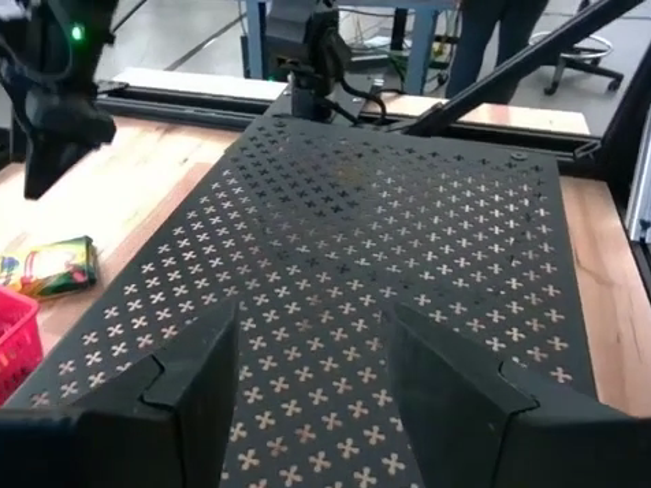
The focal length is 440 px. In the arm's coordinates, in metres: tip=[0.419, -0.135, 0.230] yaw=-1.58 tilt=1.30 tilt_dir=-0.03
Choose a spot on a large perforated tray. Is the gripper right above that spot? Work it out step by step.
Large perforated tray: pixel (378, 234)
Going straight down, the gripper lands at: (289, 471)
Gap right in the image ≈ 0.052 m
Gap up in the image ≈ 0.124 m
Image right, in the arm's axes = (cos(yaw), sin(yaw)) = (cos(-1.58), sin(-1.58)) = (-0.009, -1.000)
Image up, in the arm's axes = (-sin(yaw), cos(yaw)) = (1.000, -0.009)
Move = gap right × image right + gap up × image up = 0.052 × (-0.009, -1.000) + 0.124 × (1.000, -0.009) = (0.124, -0.053) m
New position = tip + move = (0.419, -0.135) + (0.124, -0.053) = (0.543, -0.188) m
Distance to move = √(0.124² + (-0.053)²) = 0.135 m
Lined up (within 0.02 m)? 0.135 ≥ 0.02, so no
